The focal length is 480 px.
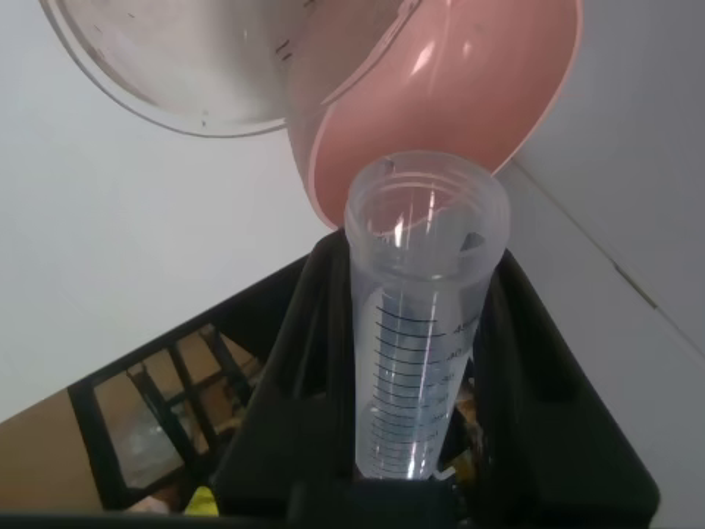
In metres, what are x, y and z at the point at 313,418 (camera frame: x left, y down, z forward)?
(0.006, 0.024, 0.075)

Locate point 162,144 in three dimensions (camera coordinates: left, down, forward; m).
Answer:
(0.093, -0.059, 0.238)

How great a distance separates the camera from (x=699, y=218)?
0.284 m

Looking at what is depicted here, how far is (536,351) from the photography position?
85 mm

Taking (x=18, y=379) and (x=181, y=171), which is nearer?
(x=181, y=171)

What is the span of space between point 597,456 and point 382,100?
0.244 m

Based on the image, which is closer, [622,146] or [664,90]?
[664,90]

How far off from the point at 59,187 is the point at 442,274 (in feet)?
0.677

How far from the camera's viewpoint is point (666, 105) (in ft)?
0.876

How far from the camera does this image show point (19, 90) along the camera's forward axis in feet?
0.607

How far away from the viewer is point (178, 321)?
37.1 cm

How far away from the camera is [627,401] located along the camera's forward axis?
1.480ft

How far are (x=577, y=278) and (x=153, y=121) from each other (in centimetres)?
36.7

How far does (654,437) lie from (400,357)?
457 mm

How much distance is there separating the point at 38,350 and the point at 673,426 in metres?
0.506

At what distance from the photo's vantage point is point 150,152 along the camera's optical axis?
0.779 feet

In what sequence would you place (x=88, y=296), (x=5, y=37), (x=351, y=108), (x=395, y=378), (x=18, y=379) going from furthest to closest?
(x=18, y=379), (x=88, y=296), (x=351, y=108), (x=5, y=37), (x=395, y=378)

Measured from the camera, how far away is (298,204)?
0.337 m

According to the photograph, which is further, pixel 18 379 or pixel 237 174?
pixel 18 379

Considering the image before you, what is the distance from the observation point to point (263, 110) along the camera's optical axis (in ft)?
0.834

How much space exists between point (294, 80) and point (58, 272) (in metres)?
0.169

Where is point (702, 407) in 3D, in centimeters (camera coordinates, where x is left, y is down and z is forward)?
(-28.0, 11.4, 36.6)

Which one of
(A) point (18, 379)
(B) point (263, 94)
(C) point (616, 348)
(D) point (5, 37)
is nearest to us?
(D) point (5, 37)
